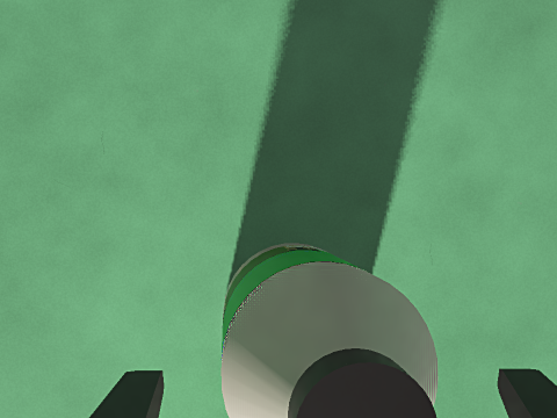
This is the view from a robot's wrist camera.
From where this photo was taken, how far away is the bottle at 323,341 (cm)? Round it. Return JSON.
=> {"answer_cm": 15}
From where this photo was taken, how far away is the surface at 486,174 (cm)? Round it. Return JSON.
=> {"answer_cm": 29}
From where this photo was taken, how far away is the surface at 347,123 (cm)? Round it. Return JSON.
=> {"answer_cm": 29}
From where this photo was taken, how far away is the surface at 127,333 (cm)? Round it. Return JSON.
=> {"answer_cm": 28}
From where this photo was taken, how far away is the surface at 333,412 (cm)? Round it. Return JSON.
=> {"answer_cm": 13}
From where this photo was taken, how far away is the surface at 491,288 (cm)? Round it. Return JSON.
=> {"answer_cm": 29}
